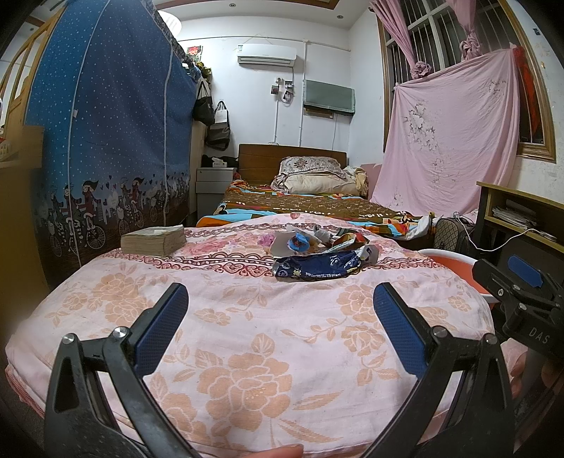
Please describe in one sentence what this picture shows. The picture shows a bedroom viewed past black gripper jaws, with a floral cloth spread in the foreground and a bed against the far wall.
the blue fabric wardrobe at (105, 140) or the white paper at (280, 242) nearer to camera white paper
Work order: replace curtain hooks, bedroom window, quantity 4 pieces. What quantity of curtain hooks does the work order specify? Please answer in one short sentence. The work order specifies 4 pieces.
Taking depth into account, what's the distance between pixel (304, 134) and the pink floral cloth at (246, 338), in metres? A rough figure will do. 2.9
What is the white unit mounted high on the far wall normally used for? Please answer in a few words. Cooling the room's air.
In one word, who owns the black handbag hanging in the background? Unknown.
Could you estimate how far the dark blue wrapper at (317, 269) is from the camera, in metres? A rough figure will do. 0.3
